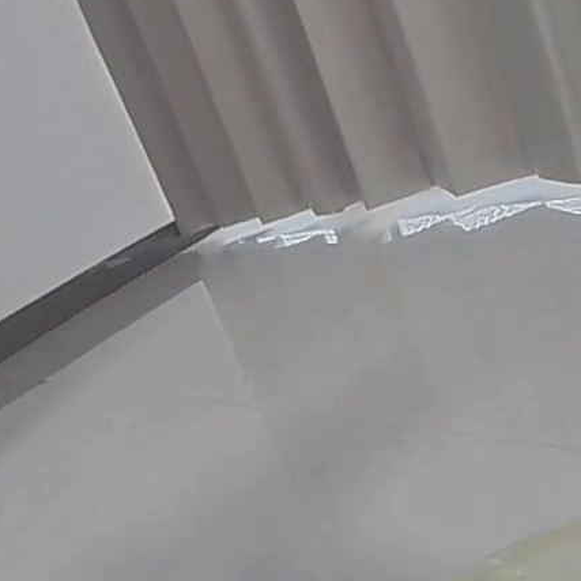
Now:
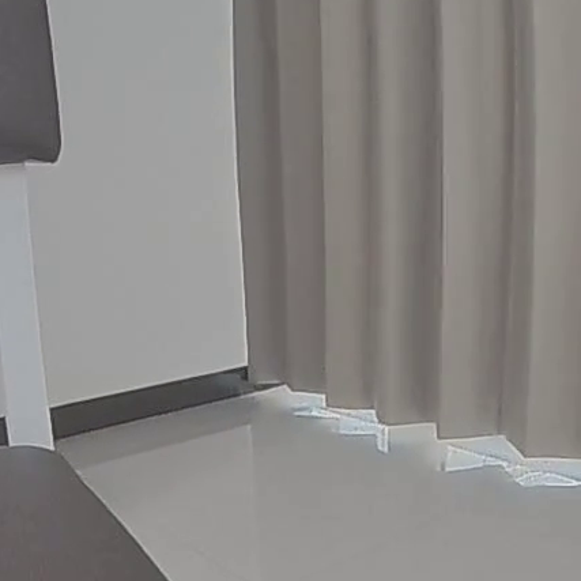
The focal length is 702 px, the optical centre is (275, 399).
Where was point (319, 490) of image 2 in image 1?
[263, 306]
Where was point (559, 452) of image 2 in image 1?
[495, 178]
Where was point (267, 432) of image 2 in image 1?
[217, 274]
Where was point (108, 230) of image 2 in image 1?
out of view
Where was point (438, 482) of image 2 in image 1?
[391, 252]
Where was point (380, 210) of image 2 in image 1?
[233, 8]
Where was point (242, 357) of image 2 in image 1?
[165, 214]
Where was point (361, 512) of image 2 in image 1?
[308, 307]
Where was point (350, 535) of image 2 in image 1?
[298, 330]
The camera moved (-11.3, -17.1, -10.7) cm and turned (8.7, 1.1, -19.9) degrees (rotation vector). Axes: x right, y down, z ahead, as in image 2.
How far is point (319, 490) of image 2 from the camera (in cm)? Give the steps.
Match in image 1: (263, 306)
Lens distortion: small
Corrected for the turn = (263, 306) rotated by (-8.7, -1.1, 19.9) degrees = (264, 410)
Parallax in y = 410 - 490 = -80 px
Pixels from centre = 410 - 399 = 11 px
Depth = (focal length * move down - pixels from centre * move ahead) / parallax = (702 * (-17.1) - 11 * (-10.7)) / (-80) = (-12004.2 - (-117.7)) / (-80) = -11886.5 / (-80) = 148.6 cm
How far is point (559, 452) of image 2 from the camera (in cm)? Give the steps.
Match in image 1: (495, 178)
Lens distortion: too large to triangulate
Depth by eye: about 142.2 cm
